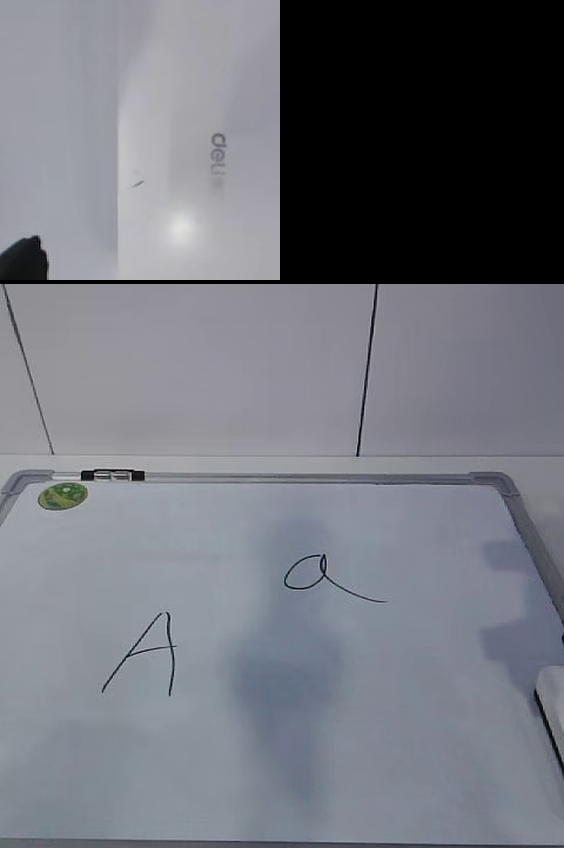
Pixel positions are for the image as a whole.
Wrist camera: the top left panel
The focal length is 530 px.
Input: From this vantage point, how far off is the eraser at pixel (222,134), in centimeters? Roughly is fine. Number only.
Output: 16
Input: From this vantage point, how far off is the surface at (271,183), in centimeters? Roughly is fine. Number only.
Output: 16
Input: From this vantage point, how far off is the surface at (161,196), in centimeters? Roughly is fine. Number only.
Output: 16
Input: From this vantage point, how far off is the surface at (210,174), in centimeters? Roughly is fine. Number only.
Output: 16
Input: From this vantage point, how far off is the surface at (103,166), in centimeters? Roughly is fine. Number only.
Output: 21
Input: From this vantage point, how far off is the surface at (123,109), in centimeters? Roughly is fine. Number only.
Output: 16
